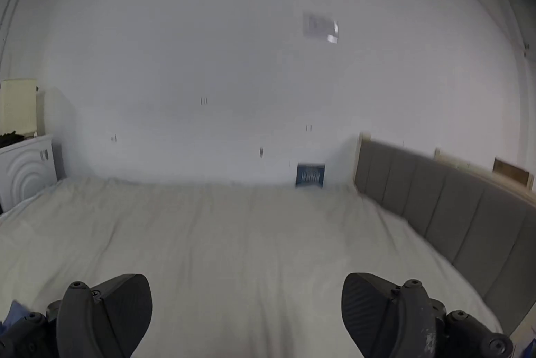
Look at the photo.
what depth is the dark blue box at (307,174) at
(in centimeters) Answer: About 118.3 cm
